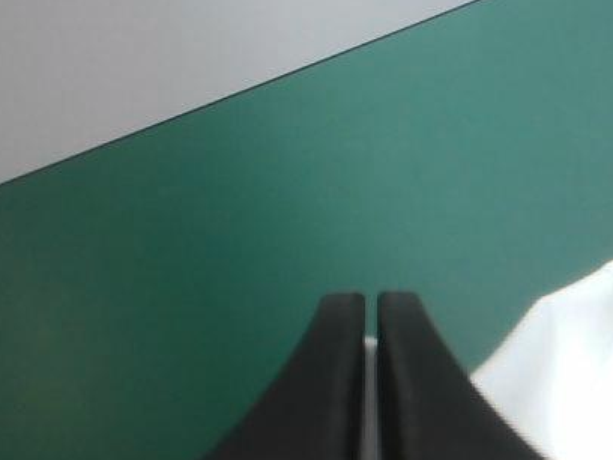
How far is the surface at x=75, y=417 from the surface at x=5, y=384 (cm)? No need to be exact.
about 5 centimeters
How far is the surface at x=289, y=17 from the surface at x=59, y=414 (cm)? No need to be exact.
about 30 centimeters
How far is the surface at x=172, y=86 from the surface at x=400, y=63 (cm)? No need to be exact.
about 16 centimeters
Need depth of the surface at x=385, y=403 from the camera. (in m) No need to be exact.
about 0.10 meters
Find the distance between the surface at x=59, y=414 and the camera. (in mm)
about 456 millimeters
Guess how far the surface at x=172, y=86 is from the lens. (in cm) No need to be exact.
about 53 centimeters
